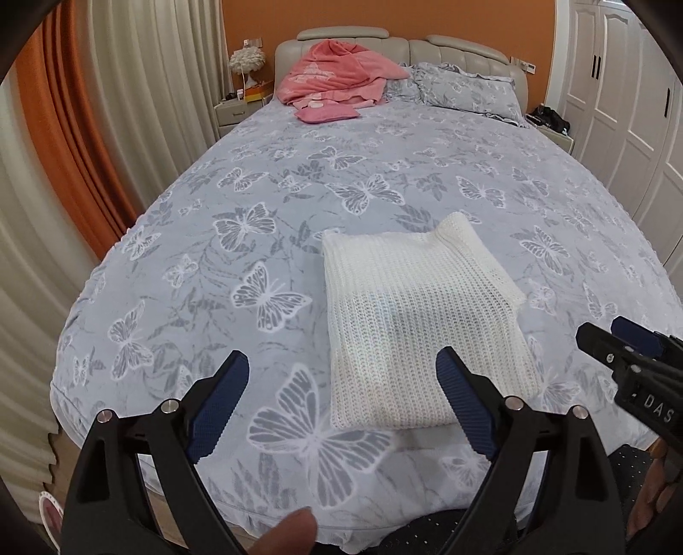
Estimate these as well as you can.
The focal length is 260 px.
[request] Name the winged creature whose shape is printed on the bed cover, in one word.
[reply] Butterfly
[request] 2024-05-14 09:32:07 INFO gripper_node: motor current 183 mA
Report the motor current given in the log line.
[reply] 183 mA
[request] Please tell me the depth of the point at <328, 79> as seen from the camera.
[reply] 110.3 cm.
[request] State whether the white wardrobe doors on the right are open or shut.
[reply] They are shut.
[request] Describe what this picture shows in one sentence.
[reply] A white knitted garment lies on a bed with a grey butterfly-patterned cover, with black gripper jaws with blue pads in the foreground and a pink blanket near the headboard.
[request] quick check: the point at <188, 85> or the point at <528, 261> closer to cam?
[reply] The point at <528, 261>.
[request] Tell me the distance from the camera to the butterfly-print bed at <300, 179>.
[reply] 58.7 cm.
